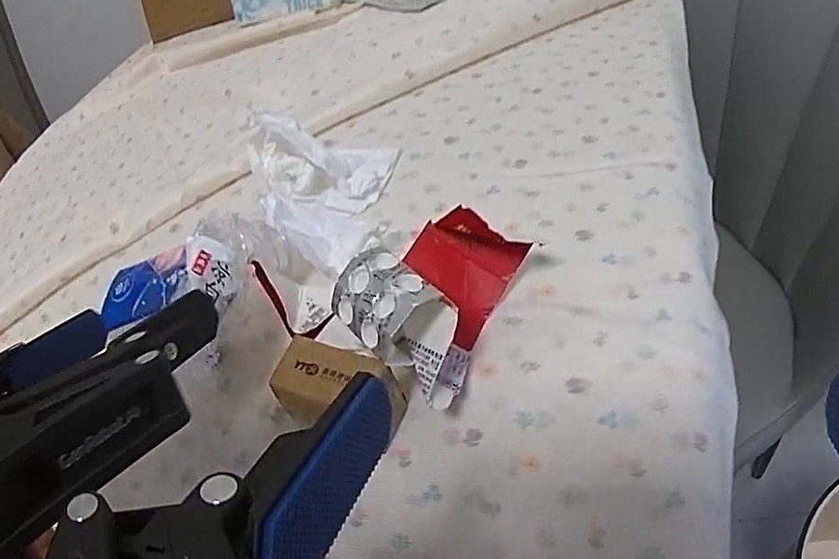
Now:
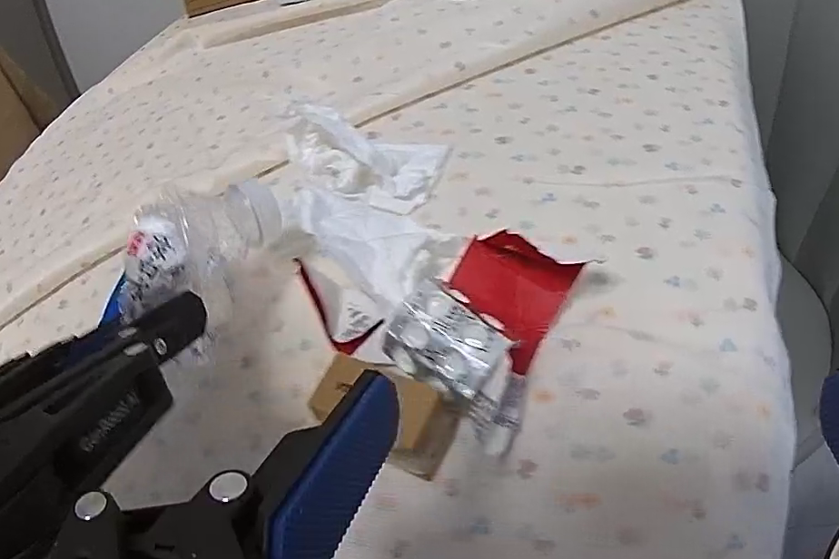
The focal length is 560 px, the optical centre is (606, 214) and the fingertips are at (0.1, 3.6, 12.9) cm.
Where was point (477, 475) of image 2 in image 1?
[427, 445]
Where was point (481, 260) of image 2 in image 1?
[430, 247]
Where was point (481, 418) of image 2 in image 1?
[430, 393]
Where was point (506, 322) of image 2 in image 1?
[452, 304]
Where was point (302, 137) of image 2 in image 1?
[262, 146]
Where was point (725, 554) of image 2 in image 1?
[666, 511]
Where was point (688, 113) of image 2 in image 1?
[627, 105]
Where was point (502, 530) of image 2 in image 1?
[452, 496]
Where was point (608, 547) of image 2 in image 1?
[552, 508]
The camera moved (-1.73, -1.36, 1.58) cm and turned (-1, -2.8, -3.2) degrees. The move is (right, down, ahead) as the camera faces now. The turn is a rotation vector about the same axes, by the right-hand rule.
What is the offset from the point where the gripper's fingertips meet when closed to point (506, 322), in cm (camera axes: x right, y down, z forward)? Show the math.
Same point in image 1: (452, 304)
Lens distortion: small
Without the rotation = (452, 304) rotated by (1, 2.8, 3.2) degrees = (477, 285)
Disparity in y = 285 - 322 = -37 px
Pixels from centre = 285 - 214 = 71 px
Depth = (focal length × move down - pixels from centre × move ahead) / disparity = (560 × (-1.36) - 71 × 1.58) / (-37) = (-761.6 - 112.18) / (-37) = -873.78 / (-37) = 23.6 cm
Right of the camera ≈ -4.3 cm
Down from the camera ≈ 4.7 cm
Offset = (right, down, depth) - fingertips = (-4.3, 4.7, 23.6) - (0.1, 3.6, 12.9) = (-4.4, 1.1, 10.7) cm
Between the fingers? no
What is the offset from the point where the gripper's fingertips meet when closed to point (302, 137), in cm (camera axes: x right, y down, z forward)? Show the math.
Same point in image 1: (262, 146)
Lens distortion: too large to triangulate
Depth by eye ≈ 29.6 cm
Right of the camera ≈ -18.1 cm
Down from the camera ≈ -4.6 cm
Offset = (right, down, depth) - fingertips = (-18.1, -4.6, 29.6) - (0.1, 3.6, 12.9) = (-18.2, -8.2, 16.7) cm
Between the fingers? no
